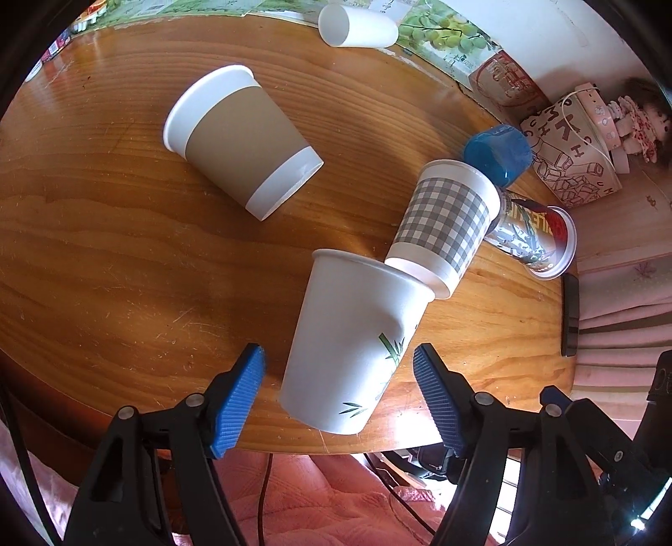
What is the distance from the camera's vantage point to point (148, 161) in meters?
0.137

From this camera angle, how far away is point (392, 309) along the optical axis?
10.7cm

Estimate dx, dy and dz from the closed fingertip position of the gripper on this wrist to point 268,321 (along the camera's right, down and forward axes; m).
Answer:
(-0.043, -0.010, 0.026)

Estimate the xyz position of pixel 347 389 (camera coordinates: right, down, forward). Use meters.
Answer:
(0.005, 0.048, 0.108)

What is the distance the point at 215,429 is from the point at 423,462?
0.704 metres

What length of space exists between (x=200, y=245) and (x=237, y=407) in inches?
4.21

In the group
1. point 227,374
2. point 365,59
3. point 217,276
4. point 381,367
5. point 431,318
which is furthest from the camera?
point 365,59

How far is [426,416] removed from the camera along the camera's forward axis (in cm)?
18.9

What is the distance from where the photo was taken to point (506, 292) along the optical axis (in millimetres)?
245

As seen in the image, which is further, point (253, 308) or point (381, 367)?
point (253, 308)

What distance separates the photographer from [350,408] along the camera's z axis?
11.0 cm

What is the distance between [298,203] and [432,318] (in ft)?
0.453

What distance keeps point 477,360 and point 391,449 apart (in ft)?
0.387

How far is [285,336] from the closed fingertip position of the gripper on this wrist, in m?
0.043

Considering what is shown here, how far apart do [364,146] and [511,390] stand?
30.9cm

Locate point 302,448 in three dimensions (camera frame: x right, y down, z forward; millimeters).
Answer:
(-24, 116, 151)

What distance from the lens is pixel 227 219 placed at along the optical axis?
15.5 cm

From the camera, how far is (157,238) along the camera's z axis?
13.7 centimetres

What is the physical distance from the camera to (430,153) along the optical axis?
231mm

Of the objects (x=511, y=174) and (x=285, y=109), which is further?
(x=511, y=174)

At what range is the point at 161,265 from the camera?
136mm

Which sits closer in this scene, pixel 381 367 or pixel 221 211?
pixel 381 367

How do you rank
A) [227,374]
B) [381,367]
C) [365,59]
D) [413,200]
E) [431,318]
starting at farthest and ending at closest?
[365,59], [431,318], [413,200], [381,367], [227,374]

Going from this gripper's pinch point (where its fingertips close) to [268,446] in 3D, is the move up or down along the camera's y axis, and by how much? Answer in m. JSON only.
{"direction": "down", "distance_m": 0.076}

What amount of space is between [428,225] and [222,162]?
0.124m

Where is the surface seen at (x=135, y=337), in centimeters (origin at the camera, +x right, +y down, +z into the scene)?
(-12.7, 3.6, 12.4)

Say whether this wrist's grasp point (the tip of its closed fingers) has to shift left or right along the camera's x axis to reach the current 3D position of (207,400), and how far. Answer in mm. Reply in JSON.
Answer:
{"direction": "left", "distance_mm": 44}
